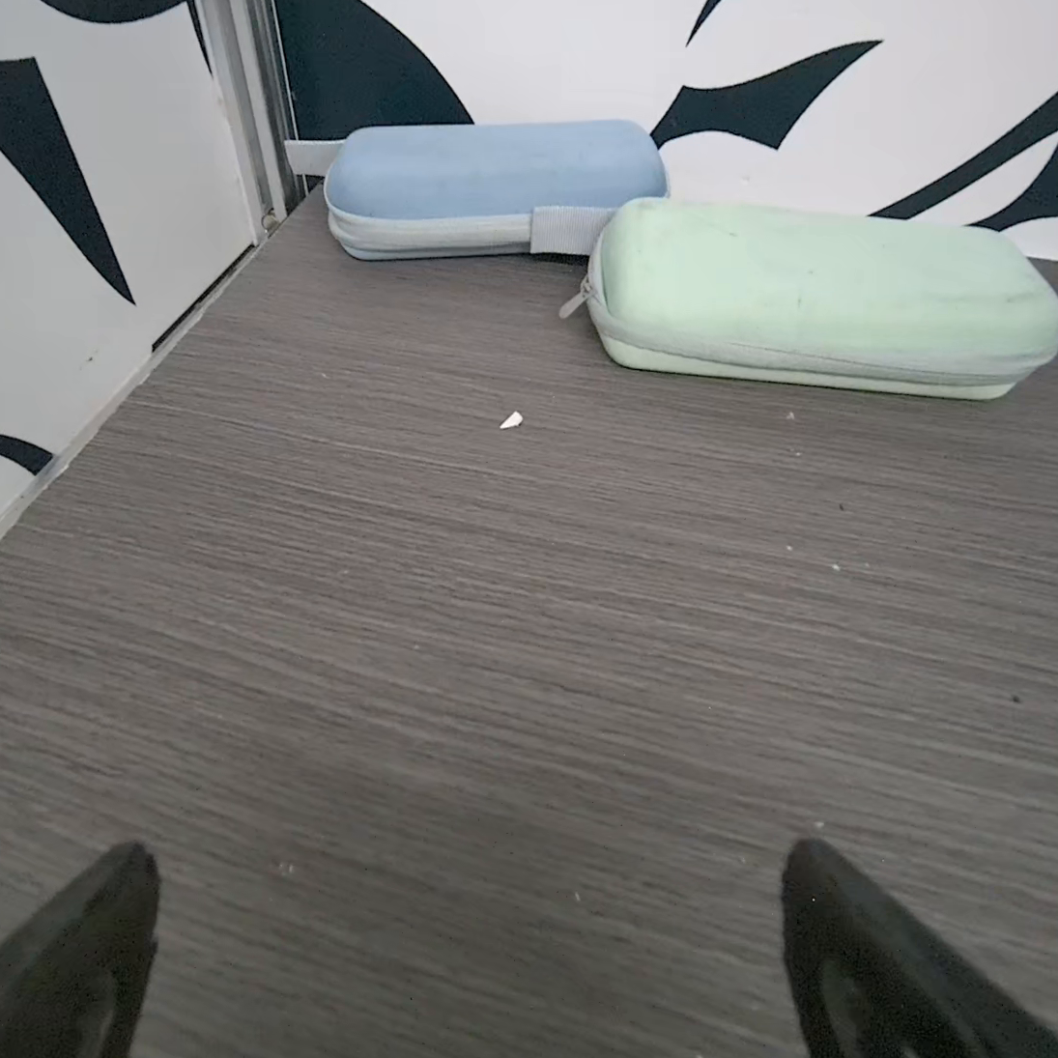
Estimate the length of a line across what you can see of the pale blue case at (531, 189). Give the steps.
Actual size ≈ 18.0 cm
Opposite edges: (324, 196), (667, 185)
Size in the image = √((667 − 324)² + (196 − 185)²) = 343 px
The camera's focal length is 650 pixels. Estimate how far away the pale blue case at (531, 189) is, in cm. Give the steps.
Depth = focal length × actual size / size in the image = 650 × 18.0 / 343 = 34.1 cm
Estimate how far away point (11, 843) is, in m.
0.162
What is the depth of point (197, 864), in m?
0.156
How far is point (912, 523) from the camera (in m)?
0.221
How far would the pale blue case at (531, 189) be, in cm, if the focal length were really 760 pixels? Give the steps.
Depth = focal length × actual size / size in the image = 760 × 18.0 / 343 = 39.9 cm
